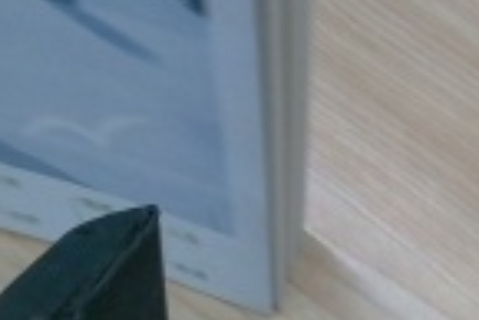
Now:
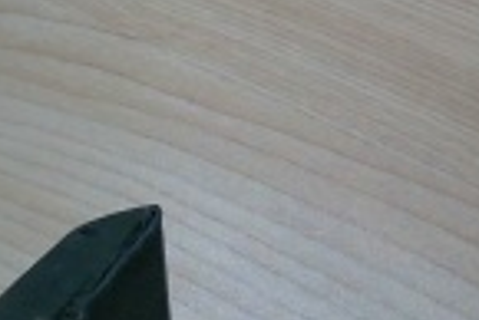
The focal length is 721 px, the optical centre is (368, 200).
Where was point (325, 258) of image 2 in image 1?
out of view
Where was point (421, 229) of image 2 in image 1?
out of view
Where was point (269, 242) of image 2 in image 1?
out of view
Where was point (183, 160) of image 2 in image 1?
[298, 301]
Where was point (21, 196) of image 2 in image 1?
hidden
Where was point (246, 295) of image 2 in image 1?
out of view
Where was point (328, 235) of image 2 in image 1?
out of view
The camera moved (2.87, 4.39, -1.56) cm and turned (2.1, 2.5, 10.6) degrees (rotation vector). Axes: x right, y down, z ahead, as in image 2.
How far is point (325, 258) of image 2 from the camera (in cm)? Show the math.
Same point in image 1: out of view, so can't triangulate
Depth by eye ≈ 16.7 cm
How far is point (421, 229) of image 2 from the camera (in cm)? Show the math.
Same point in image 1: out of view, so can't triangulate
Depth by eye ≈ 17.1 cm
